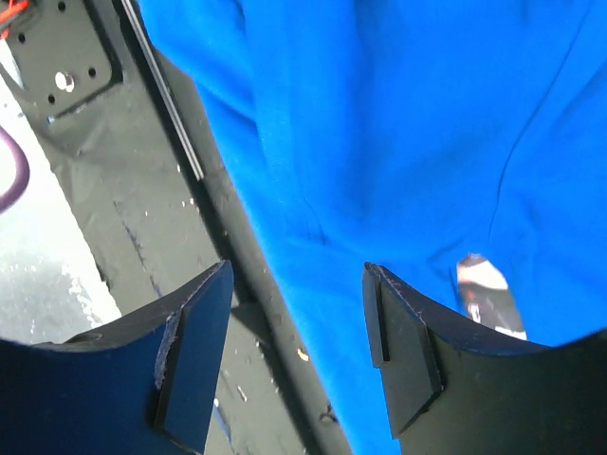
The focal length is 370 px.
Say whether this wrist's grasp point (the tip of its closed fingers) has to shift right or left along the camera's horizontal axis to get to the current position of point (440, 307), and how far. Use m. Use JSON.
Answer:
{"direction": "right", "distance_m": 0.038}

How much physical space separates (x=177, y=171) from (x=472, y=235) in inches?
7.01

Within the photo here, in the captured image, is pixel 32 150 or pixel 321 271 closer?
pixel 321 271

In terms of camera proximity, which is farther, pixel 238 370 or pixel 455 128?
pixel 238 370

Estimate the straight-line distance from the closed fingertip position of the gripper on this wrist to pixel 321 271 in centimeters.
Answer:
6.7

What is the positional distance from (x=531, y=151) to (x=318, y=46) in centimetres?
10.1

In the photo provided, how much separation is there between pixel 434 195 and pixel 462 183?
1.2 centimetres

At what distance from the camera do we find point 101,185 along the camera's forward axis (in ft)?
0.846

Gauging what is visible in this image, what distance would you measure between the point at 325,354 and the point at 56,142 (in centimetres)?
23.5

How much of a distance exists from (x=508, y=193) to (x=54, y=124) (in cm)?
28.4

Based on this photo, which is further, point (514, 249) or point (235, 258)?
point (235, 258)

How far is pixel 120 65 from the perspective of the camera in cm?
22.9

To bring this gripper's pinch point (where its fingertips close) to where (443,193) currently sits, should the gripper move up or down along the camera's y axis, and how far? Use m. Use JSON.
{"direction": "up", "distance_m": 0.032}

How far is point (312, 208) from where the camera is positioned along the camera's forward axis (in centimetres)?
18.2

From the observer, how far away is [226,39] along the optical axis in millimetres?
184

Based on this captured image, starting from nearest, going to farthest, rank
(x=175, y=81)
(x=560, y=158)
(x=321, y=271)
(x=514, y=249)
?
1. (x=560, y=158)
2. (x=514, y=249)
3. (x=321, y=271)
4. (x=175, y=81)

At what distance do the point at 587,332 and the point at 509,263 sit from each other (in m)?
0.048

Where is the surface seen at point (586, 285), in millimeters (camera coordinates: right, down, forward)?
(131, 27, 171)

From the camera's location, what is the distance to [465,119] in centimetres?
15.4

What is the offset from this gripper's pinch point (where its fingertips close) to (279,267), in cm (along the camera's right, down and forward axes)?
(-1.2, 0.6, 7.0)

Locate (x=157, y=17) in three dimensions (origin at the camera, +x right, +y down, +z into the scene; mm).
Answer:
(-75, -107, 187)

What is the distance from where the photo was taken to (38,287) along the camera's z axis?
31.2 centimetres

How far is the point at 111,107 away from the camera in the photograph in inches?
9.40

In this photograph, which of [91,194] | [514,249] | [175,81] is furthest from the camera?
[91,194]

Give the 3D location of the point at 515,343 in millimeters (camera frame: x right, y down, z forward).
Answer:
(39, 22, 68)

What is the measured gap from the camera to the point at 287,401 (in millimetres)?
270

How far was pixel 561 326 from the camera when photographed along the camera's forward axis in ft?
0.592
